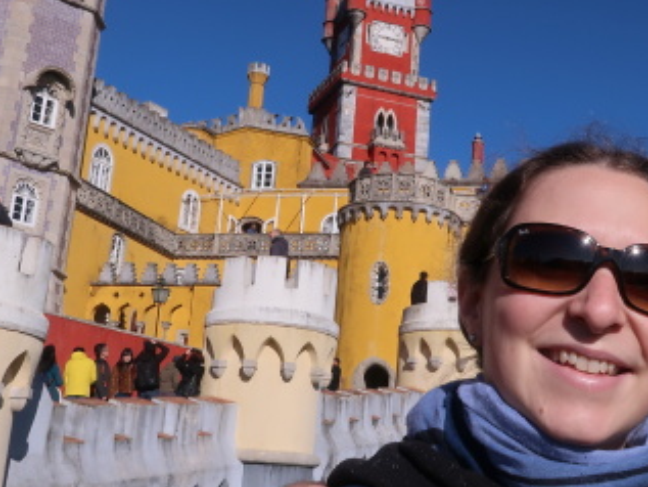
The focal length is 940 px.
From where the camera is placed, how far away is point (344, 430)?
1234 centimetres

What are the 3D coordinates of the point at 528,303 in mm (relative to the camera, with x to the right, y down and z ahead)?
(409, 120, 1863)

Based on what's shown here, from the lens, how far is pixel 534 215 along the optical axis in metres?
2.01

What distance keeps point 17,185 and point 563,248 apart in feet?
75.7

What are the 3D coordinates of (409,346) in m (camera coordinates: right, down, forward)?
(1.43, 1.70, 15.61)

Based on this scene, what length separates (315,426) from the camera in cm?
1076

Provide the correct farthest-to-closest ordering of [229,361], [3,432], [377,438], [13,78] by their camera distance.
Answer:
[13,78] > [377,438] > [229,361] > [3,432]

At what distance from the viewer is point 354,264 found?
25550mm

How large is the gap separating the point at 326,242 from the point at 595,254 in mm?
29690

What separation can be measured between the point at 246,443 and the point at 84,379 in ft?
17.1

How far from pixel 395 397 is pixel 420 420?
12.5 metres

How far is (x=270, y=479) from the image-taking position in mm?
10314

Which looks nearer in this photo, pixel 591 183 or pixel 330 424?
pixel 591 183

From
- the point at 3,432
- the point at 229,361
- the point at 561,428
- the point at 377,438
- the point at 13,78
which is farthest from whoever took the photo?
the point at 13,78

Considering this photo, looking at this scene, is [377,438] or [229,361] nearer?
[229,361]

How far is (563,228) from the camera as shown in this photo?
1.90 m

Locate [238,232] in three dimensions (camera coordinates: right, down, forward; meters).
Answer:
(-3.30, -0.46, 36.97)

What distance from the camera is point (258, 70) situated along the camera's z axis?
165 ft

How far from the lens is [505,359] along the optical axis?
6.13ft

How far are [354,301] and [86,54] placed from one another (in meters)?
9.68

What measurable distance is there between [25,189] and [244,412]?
599 inches

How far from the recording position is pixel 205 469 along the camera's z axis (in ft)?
32.4

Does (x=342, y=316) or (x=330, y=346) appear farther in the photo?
(x=342, y=316)
